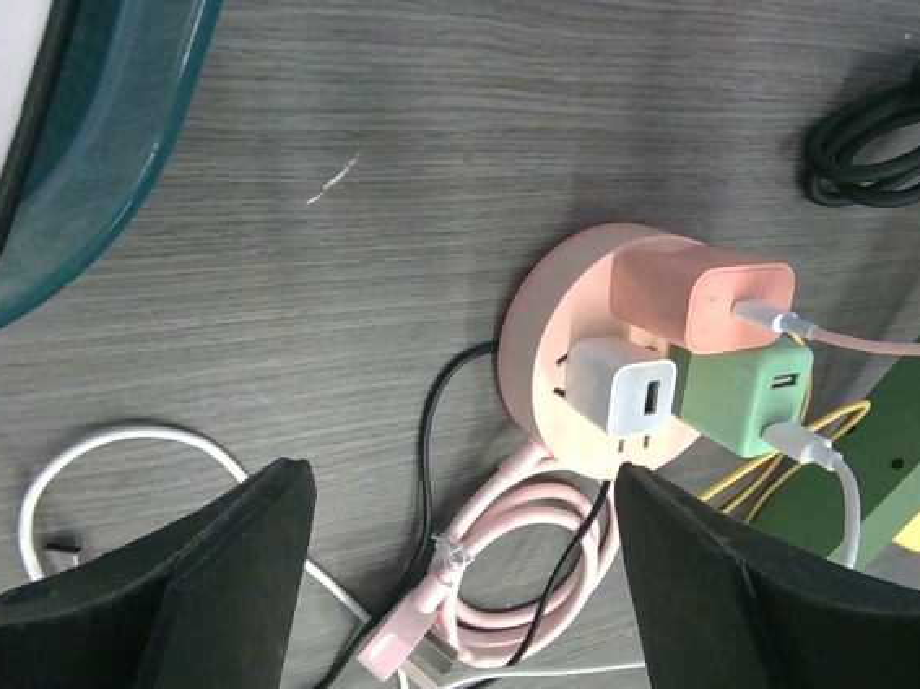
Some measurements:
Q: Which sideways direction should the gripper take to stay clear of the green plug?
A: Left.
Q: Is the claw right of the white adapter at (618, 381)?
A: No.
